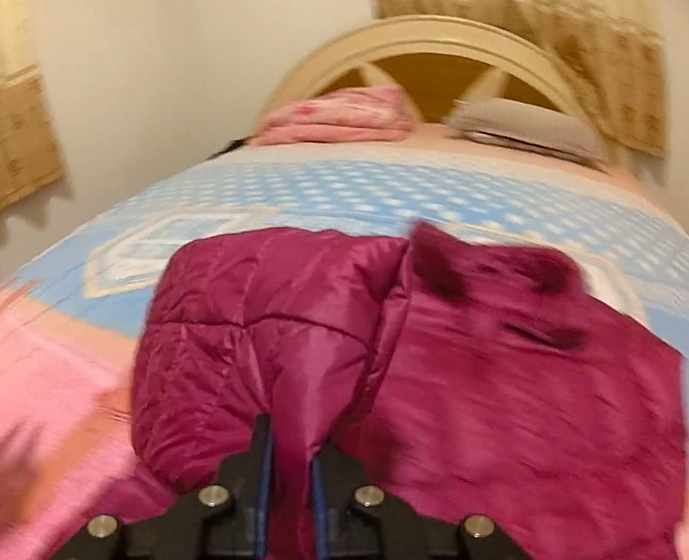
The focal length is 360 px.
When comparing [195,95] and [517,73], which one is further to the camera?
[195,95]

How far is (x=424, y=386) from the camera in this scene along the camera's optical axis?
0.247 metres

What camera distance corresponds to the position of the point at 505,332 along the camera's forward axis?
1.005 ft

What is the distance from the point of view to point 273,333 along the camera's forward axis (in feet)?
0.355

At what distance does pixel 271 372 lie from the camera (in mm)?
103

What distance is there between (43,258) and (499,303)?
0.877 metres

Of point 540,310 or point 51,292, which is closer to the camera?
point 540,310

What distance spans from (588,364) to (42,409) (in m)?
0.512

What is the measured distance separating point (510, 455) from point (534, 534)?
2.20 inches

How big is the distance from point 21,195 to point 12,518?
151.6cm

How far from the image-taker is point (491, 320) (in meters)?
0.320

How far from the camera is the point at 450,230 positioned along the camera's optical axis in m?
0.528

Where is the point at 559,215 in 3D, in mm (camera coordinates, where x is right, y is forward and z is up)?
(412, 596, 135)

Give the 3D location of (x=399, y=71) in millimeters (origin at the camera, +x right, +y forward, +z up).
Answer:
(280, 1430, 945)

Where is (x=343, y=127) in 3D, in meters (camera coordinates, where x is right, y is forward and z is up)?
(0.011, 1.227, 0.550)

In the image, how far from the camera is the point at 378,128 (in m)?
1.211

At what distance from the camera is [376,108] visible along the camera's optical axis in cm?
128.0

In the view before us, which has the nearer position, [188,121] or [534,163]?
[534,163]

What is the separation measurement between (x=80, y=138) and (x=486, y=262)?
1.807 m

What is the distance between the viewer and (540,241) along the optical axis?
1.633ft

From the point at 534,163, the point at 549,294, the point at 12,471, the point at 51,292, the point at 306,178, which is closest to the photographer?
the point at 12,471

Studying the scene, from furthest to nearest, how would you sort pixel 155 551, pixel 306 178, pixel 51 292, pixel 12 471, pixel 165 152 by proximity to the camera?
pixel 165 152 → pixel 306 178 → pixel 51 292 → pixel 12 471 → pixel 155 551

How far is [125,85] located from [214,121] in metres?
0.596
